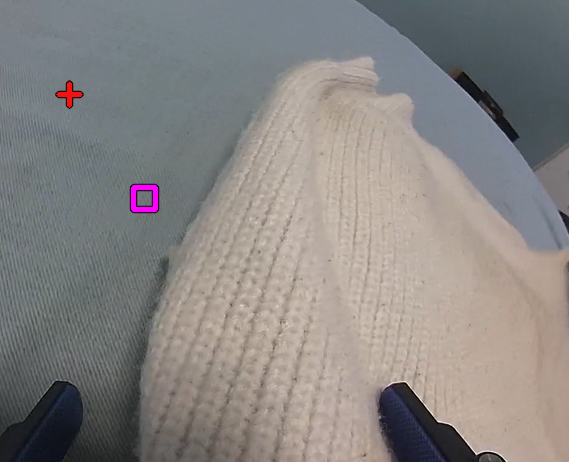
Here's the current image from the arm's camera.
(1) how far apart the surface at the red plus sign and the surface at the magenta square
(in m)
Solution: 0.070
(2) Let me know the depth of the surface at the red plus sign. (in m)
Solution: 0.138
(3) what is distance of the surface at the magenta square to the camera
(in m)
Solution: 0.132
